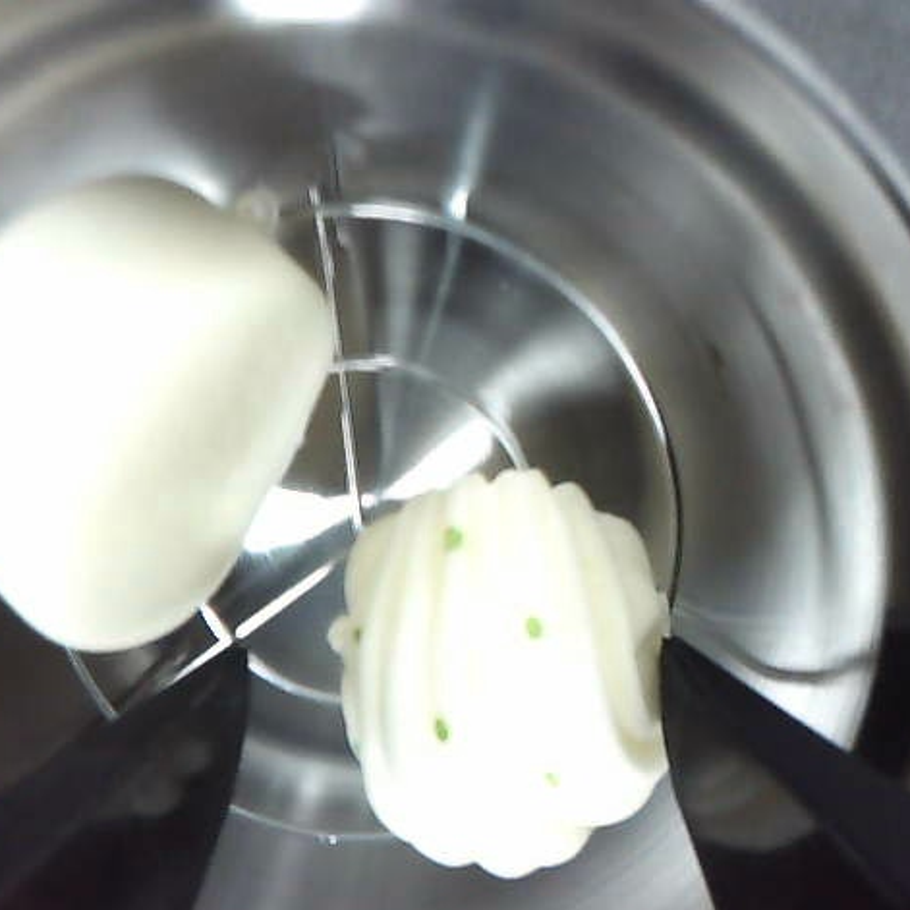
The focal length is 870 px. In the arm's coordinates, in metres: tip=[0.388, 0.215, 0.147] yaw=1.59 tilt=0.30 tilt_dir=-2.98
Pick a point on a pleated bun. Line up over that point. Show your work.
Pleated bun: pixel (507, 677)
Going straight down, the gripper lands at: (459, 670)
Gap right in the picture ≈ 0.007 m
Gap up in the picture ≈ 0.001 m
Picture right, in the arm's axes = (cos(yaw), sin(yaw)) = (cos(1.59), sin(1.59)) = (-0.019, 1.000)
Picture up, in the arm's axes = (-sin(yaw), cos(yaw)) = (-1.000, -0.019)
Move = gap right · picture right + gap up · picture up = 0.007 · (-0.019, 1.000) + 0.001 · (-1.000, -0.019) = (-0.001, 0.007) m
Target = tip + move = (0.388, 0.215) + (-0.001, 0.007) = (0.387, 0.222) m
Distance to move = √((-0.001)² + 0.007²) = 0.007 m
Lined up before moving (within 0.02 m)? 0.007 < 0.02, so yes
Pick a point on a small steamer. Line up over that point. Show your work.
Small steamer: pixel (824, 387)
Going straight down, the gripper lands at: (459, 670)
Gap right in the picture ≈ 0.068 m
Gap up in the picture ≈ 0.042 m
Picture right, in the arm's axes = (cos(yaw), sin(yaw)) = (cos(1.59), sin(1.59)) = (-0.019, 1.000)
Picture up, in the arm's axes = (-sin(yaw), cos(yaw)) = (-1.000, -0.019)
Move = gap right · picture right + gap up · picture up = 0.068 · (-0.019, 1.000) + 0.042 · (-1.000, -0.019) = (-0.043, 0.067) m
Target = tip + move = (0.388, 0.215) + (-0.043, 0.067) = (0.345, 0.282) m
Distance to move = √((-0.043)² + 0.067²) = 0.080 m
Lined up before moving (within 0.02 m)? 0.080 ≥ 0.02, so no
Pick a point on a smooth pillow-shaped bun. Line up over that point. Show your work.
Smooth pillow-shaped bun: pixel (109, 406)
Going straight down, the gripper lands at: (459, 670)
Gap right in the picture ≈ -0.041 m
Gap up in the picture ≈ 0.037 m
Picture right, in the arm's axes = (cos(yaw), sin(yaw)) = (cos(1.59), sin(1.59)) = (-0.019, 1.000)
Picture up, in the arm's axes = (-sin(yaw), cos(yaw)) = (-1.000, -0.019)
Move = gap right · picture right + gap up · picture up = -0.041 · (-0.019, 1.000) + 0.037 · (-1.000, -0.019) = (-0.036, -0.042) m
Target = tip + move = (0.388, 0.215) + (-0.036, -0.042) = (0.352, 0.173) m
Distance to move = √((-0.036)² + (-0.042)²) = 0.055 m
Lined up before moving (within 0.02 m)? 0.055 ≥ 0.02, so no
